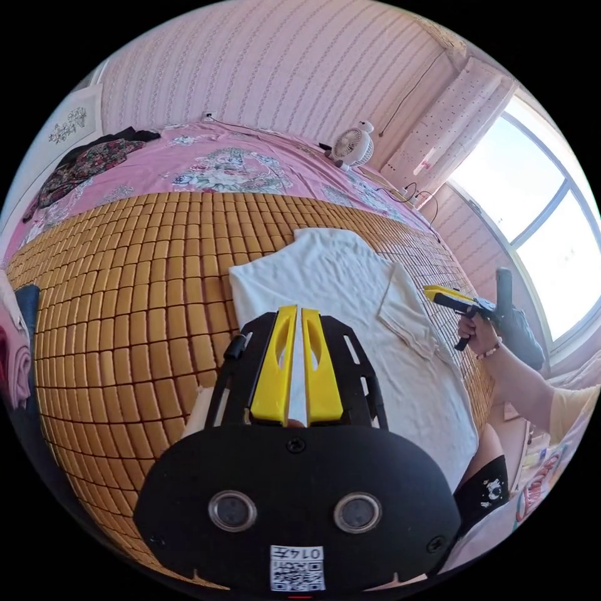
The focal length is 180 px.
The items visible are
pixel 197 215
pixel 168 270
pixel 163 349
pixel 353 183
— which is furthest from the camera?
pixel 353 183

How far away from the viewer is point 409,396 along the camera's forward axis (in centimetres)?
24.1

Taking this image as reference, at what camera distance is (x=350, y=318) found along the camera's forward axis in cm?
27.3

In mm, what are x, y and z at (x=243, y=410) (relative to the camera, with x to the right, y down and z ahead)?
(-23, 40, 58)

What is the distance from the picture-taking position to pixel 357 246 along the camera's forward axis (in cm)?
36.6

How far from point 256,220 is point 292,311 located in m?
0.27

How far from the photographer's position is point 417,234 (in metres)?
0.68

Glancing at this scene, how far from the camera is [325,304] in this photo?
267 mm

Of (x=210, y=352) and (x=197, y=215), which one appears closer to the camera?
(x=210, y=352)

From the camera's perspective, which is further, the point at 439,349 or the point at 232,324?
the point at 439,349

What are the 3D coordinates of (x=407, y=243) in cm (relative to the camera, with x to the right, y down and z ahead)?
(38.5, -23.5, 56.0)

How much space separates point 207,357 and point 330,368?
0.15 meters

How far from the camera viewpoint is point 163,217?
22.8cm

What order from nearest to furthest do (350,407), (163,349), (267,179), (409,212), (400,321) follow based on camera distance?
1. (350,407)
2. (163,349)
3. (400,321)
4. (267,179)
5. (409,212)

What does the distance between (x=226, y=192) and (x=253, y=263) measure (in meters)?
0.23

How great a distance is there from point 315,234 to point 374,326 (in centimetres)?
20.1

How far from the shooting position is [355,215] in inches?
19.18

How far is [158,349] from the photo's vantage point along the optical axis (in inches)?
5.81

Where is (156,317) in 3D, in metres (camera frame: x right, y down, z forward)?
(-0.169, 0.012, 0.160)

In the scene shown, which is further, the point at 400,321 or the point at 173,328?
the point at 400,321

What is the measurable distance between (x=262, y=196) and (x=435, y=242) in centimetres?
94.7

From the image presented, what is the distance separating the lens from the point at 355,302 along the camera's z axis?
292 millimetres

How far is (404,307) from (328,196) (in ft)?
1.31
